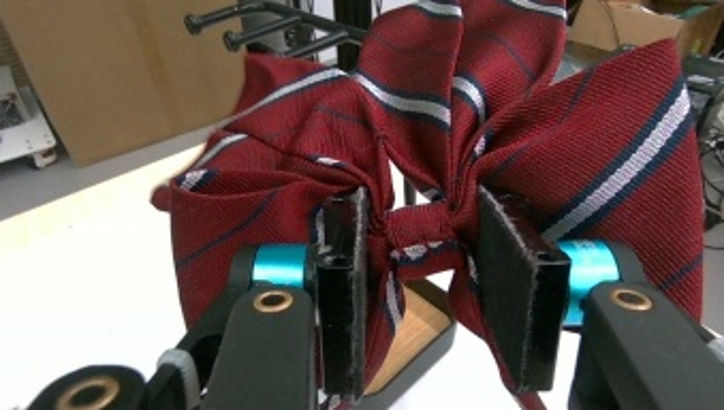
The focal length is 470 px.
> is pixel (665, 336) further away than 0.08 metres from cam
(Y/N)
N
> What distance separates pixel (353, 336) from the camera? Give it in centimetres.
7.6 centimetres, roughly.
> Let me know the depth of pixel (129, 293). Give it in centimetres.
Around 36.5 centimetres.
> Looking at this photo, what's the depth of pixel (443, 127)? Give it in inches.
The depth is 4.2 inches.
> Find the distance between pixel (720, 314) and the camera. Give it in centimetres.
110.8 centimetres, roughly.
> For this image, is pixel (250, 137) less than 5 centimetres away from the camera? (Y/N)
N
